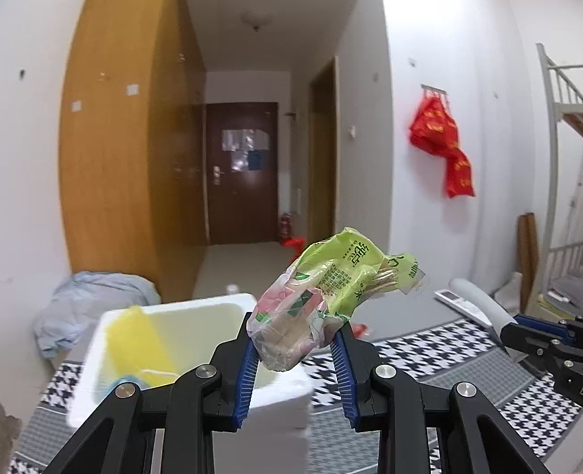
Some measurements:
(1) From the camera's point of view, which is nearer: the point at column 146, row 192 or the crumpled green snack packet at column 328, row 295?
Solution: the crumpled green snack packet at column 328, row 295
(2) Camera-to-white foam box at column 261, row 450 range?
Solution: 6.3 inches
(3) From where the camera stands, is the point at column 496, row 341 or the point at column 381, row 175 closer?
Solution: the point at column 496, row 341
